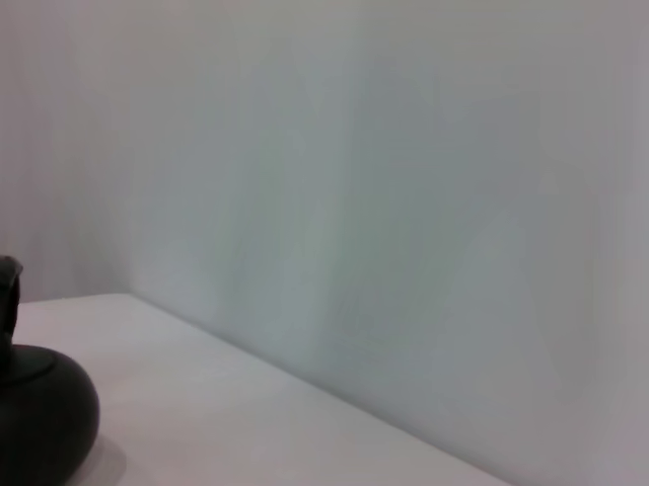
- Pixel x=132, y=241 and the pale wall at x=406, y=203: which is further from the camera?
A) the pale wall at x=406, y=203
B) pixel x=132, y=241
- B) pixel x=132, y=241
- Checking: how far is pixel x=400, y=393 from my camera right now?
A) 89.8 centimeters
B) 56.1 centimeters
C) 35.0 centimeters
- B) 56.1 centimeters
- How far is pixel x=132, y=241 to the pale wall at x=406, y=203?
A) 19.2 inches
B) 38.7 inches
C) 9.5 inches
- A) 19.2 inches
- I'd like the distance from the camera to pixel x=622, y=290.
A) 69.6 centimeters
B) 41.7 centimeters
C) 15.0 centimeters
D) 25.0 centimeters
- B) 41.7 centimeters
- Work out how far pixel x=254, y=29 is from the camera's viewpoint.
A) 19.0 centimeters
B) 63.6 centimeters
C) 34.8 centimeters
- B) 63.6 centimeters
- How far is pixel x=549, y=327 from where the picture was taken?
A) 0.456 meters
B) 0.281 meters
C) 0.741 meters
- A) 0.456 meters
